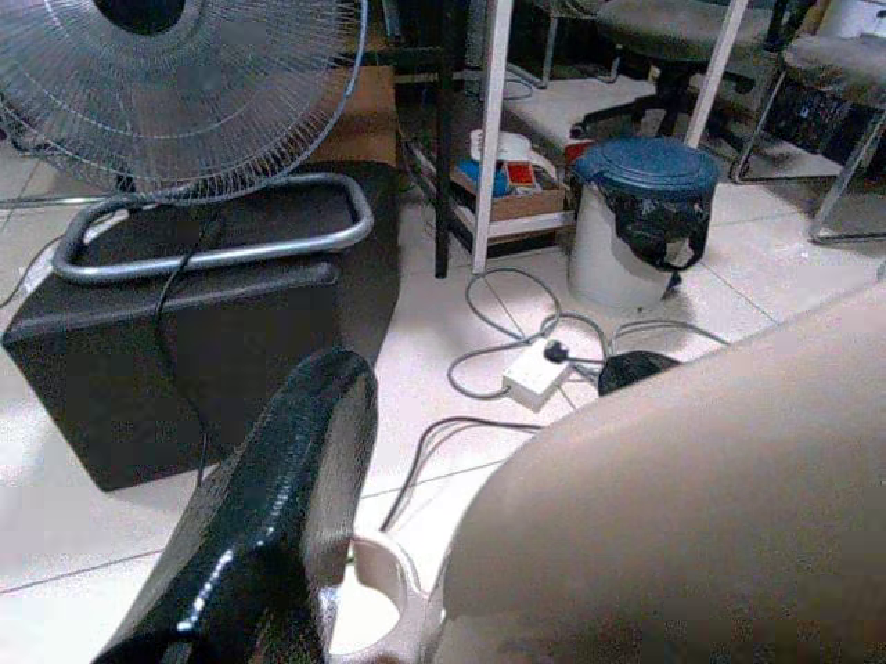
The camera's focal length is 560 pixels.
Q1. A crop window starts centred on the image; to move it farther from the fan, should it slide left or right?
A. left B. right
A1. B.

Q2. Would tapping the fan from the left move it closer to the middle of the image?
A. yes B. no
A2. A.

